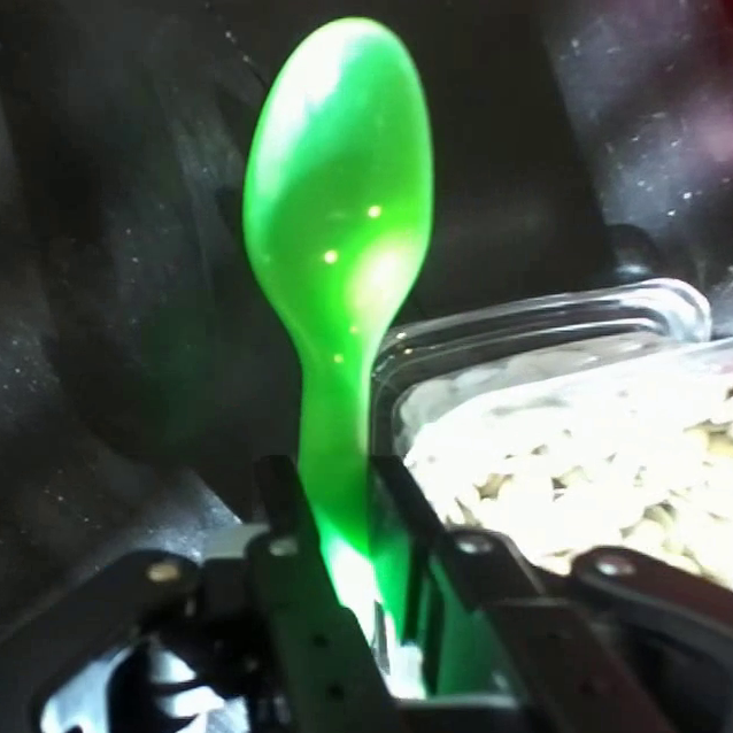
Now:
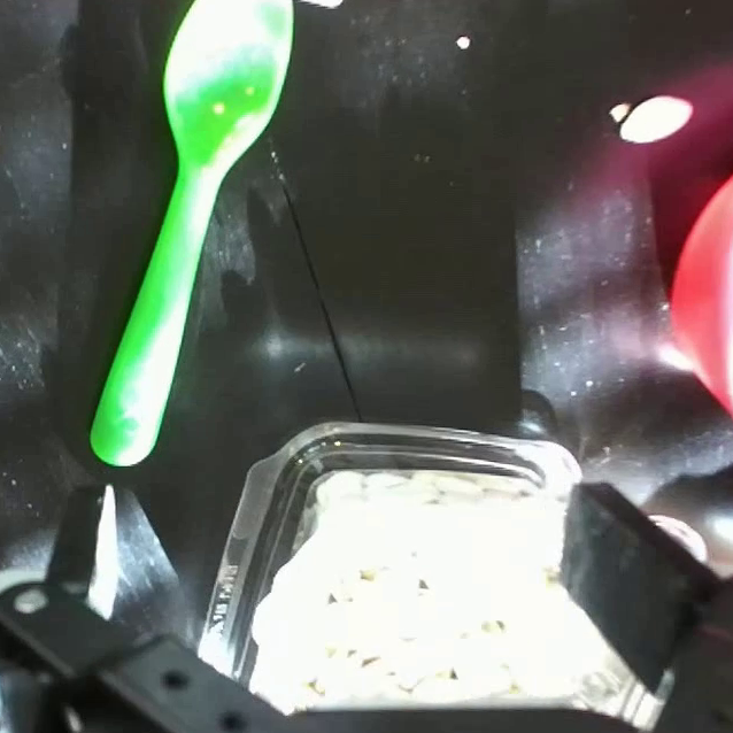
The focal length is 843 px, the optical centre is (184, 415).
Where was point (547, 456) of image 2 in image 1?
[662, 297]
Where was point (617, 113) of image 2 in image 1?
out of view
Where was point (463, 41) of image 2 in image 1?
out of view
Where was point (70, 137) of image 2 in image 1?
out of view
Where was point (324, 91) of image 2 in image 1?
out of view
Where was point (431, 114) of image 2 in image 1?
out of view
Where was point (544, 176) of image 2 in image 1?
out of view
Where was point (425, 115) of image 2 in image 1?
out of view
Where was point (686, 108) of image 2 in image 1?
out of view
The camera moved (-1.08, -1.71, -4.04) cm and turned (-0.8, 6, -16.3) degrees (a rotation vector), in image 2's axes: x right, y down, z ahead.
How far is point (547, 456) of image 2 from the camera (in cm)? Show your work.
Match in image 1: (662, 297)
Lens distortion: small
Without the rotation = (662, 297) rotated by (0.8, -6, 16.3) degrees = (567, 411)
Disparity in y = 411 − 456 = -45 px
Pixels from centre = 411 − 415 = -4 px
Depth = (focal length × move down − pixels from centre × move ahead) / disparity = (843 × (-1.71) − (-4) × (-4.04)) / (-45) = (-1441.53 − 16.16) / (-45) = -1457.69 / (-45) = 32.4 cm
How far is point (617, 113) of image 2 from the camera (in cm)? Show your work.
Match in image 1: out of view, so can't triangulate
Estimated depth ≈ 26.7 cm
